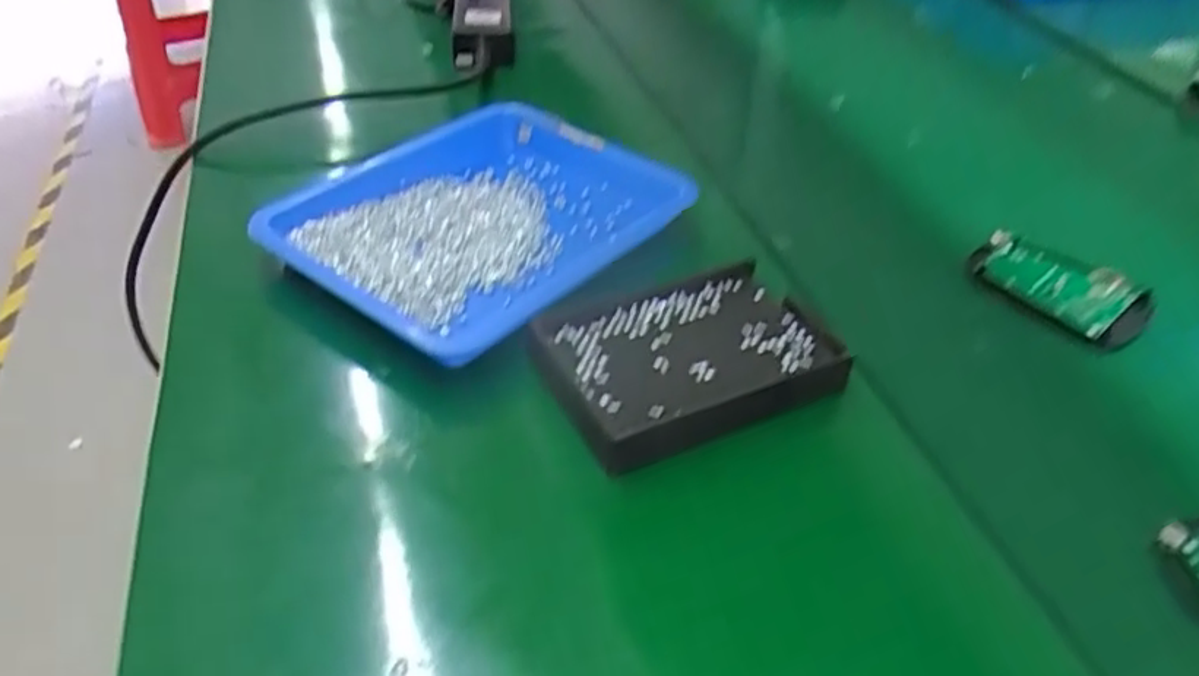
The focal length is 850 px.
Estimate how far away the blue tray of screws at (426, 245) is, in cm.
50.7
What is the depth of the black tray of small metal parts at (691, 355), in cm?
42.0
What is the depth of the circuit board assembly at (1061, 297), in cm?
49.4
